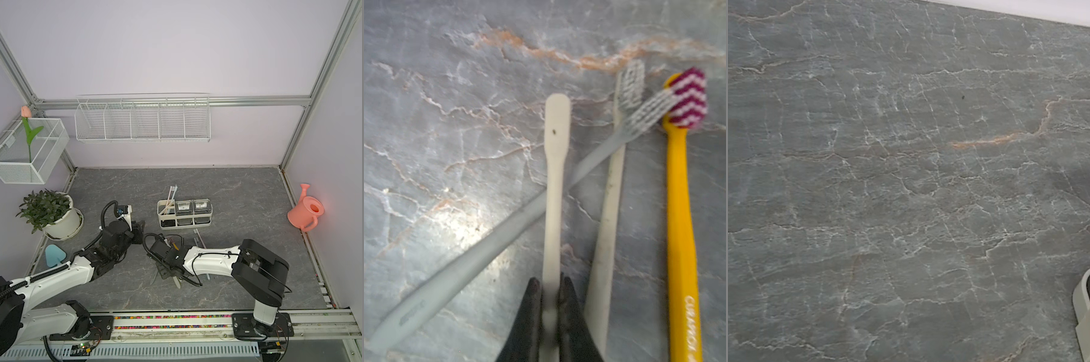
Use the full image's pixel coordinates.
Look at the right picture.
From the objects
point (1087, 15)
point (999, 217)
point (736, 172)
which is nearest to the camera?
point (999, 217)

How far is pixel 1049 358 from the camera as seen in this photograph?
216mm

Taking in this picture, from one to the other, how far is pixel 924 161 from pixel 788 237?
100mm

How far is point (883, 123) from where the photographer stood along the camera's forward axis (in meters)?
0.34

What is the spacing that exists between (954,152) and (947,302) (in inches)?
4.65

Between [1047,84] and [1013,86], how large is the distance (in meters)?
0.03

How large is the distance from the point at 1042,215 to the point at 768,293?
173 millimetres

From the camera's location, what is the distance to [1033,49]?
40.9 centimetres

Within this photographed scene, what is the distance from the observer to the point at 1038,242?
266mm

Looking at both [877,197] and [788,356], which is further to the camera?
[877,197]

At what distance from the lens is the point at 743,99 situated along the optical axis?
35.4 cm

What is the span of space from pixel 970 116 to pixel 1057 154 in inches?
3.05

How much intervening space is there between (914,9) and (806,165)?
0.21 metres

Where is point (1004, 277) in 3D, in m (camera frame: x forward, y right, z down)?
(0.251, 0.060, 0.057)

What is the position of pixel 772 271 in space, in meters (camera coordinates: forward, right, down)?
(0.263, -0.072, 0.050)

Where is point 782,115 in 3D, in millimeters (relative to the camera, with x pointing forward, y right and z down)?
(344, -82, -41)

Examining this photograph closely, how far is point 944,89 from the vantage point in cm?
36.7

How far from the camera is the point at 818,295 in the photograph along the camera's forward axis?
251 millimetres

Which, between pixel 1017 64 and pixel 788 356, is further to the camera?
pixel 1017 64

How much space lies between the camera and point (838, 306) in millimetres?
246

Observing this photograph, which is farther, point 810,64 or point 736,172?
point 810,64

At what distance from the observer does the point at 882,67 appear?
0.38 m

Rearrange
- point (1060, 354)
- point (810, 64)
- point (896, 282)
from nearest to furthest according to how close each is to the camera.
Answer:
point (1060, 354), point (896, 282), point (810, 64)
